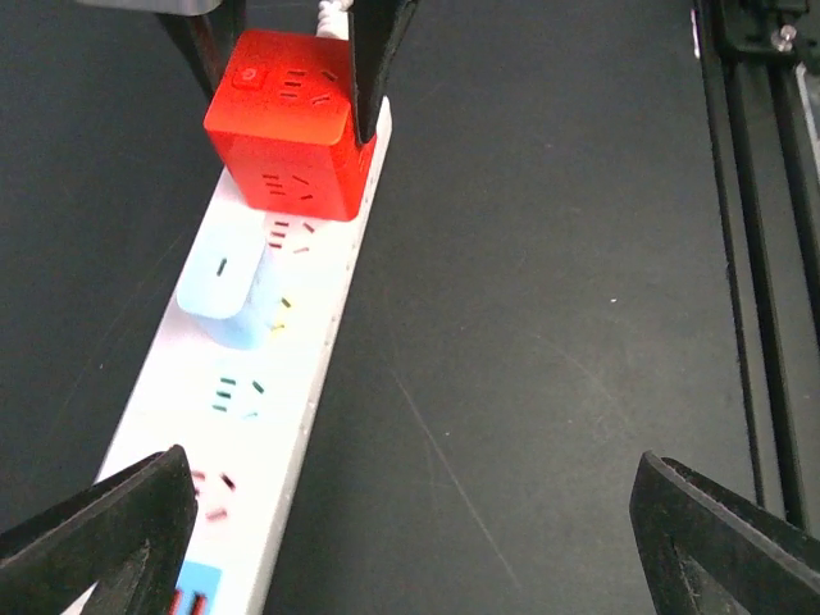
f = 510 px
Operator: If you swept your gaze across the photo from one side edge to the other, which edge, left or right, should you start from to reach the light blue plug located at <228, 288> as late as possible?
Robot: right
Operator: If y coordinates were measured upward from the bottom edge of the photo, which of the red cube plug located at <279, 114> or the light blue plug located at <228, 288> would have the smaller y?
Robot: the light blue plug
